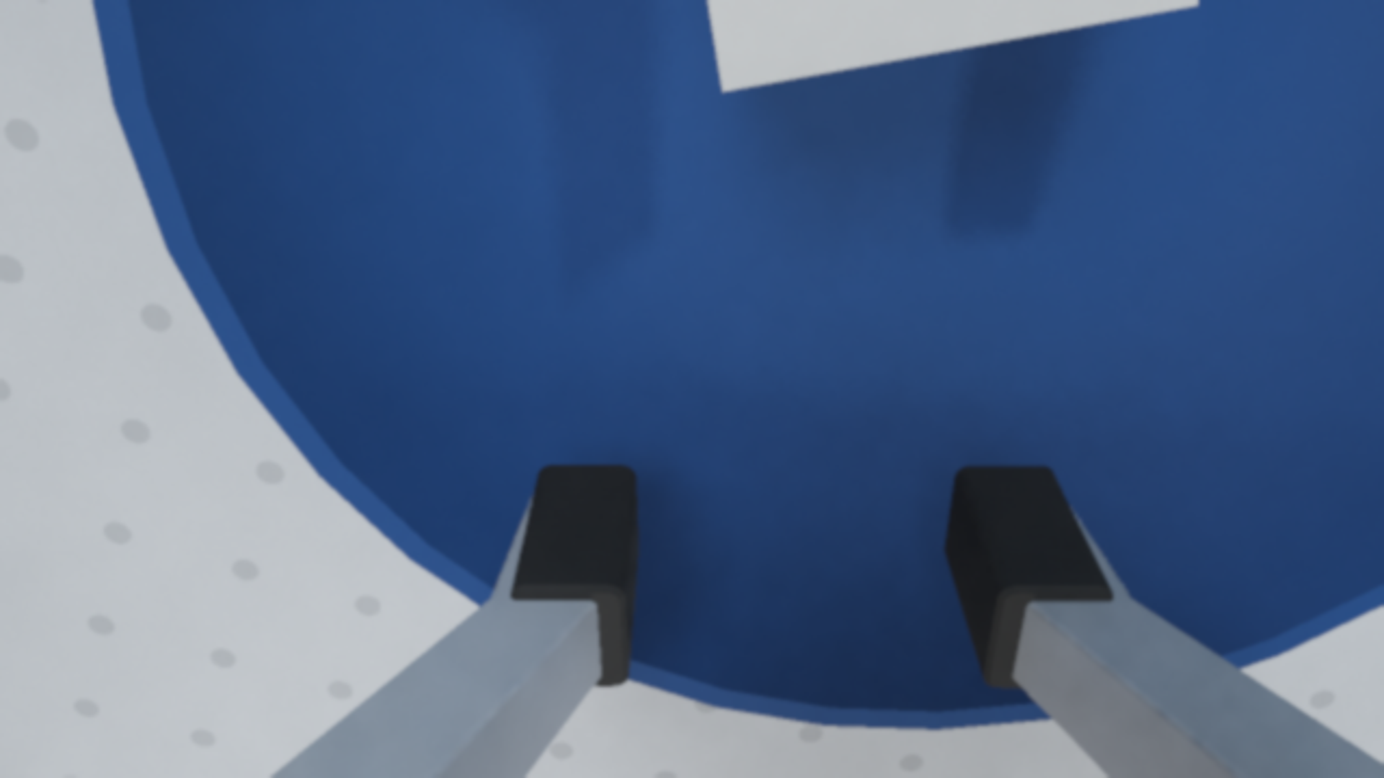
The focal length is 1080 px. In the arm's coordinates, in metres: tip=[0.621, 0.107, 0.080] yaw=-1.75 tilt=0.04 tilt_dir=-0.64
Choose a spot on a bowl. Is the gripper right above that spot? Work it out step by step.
Bowl: pixel (801, 307)
Going straight down, the gripper lands at: (777, 413)
Gap right in the picture ≈ 0.003 m
Gap up in the picture ≈ 0.013 m
Picture right, in the arm's axes = (cos(yaw), sin(yaw)) = (cos(-1.75), sin(-1.75)) = (-0.178, -0.984)
Picture up, in the arm's axes = (-sin(yaw), cos(yaw)) = (0.984, -0.178)
Move = gap right · picture right + gap up · picture up = 0.003 · (-0.178, -0.984) + 0.013 · (0.984, -0.178) = (0.012, -0.005) m
Goal = tip + move = (0.621, 0.107) + (0.012, -0.005) = (0.633, 0.102) m
Length of the move = √(0.012² + (-0.005)²) = 0.013 m
Lined up (within 0.02 m)? 0.013 < 0.02, so yes
